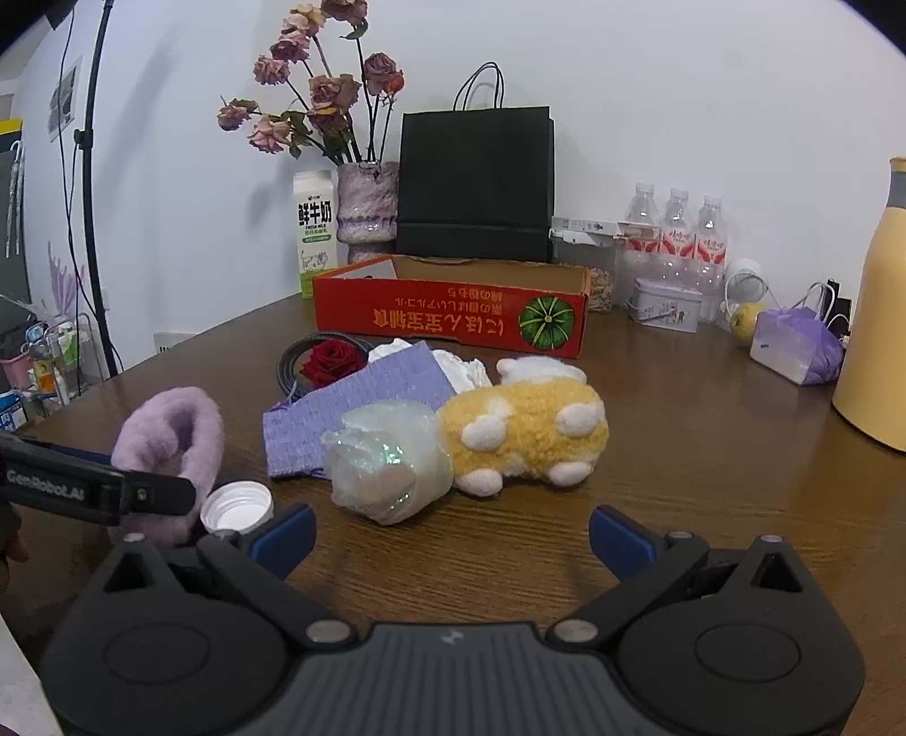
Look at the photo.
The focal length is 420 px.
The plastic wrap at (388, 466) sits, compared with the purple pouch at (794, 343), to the left in the photo.
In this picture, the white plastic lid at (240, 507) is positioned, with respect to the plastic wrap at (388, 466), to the left.
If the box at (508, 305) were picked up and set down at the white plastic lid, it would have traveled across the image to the left.
